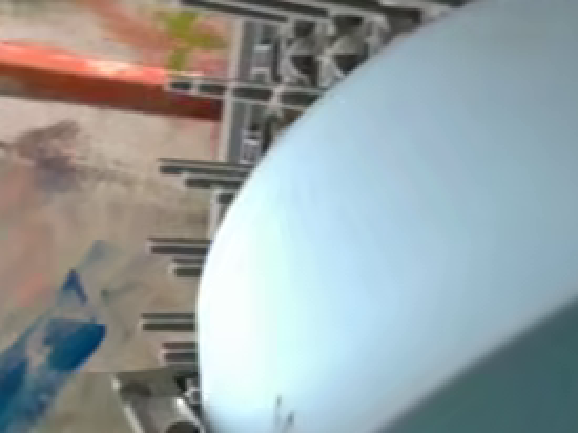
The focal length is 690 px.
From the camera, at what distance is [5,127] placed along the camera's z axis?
0.510 m

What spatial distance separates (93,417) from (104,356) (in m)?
0.060

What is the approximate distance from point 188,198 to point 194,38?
0.442ft

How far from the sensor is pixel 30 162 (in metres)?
0.525

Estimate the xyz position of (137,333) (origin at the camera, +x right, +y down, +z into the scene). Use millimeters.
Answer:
(-136, 104, 600)

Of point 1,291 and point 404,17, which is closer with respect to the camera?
point 404,17

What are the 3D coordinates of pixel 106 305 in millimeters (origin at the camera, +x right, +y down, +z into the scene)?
(-160, 77, 581)

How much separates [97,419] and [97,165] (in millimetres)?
233

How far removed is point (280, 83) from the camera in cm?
43.5

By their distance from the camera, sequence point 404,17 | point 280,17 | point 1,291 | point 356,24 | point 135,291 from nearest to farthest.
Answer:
point 404,17 < point 356,24 < point 280,17 < point 1,291 < point 135,291

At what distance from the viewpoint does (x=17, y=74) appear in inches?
19.85

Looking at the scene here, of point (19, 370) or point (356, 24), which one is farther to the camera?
point (19, 370)

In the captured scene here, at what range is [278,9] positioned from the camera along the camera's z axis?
418 mm

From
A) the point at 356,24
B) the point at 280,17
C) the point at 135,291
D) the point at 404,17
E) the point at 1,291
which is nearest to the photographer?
the point at 404,17

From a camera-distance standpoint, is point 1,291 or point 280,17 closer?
point 280,17

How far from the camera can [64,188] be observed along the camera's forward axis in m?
0.541

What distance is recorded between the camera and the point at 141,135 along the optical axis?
1.834ft

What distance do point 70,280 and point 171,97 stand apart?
0.576 feet

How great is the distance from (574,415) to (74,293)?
0.490m

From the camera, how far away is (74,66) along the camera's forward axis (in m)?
0.521

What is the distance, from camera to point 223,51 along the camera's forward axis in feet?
1.869

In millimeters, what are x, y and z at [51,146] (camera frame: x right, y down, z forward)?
(-190, -56, 529)

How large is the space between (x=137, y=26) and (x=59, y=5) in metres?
0.062
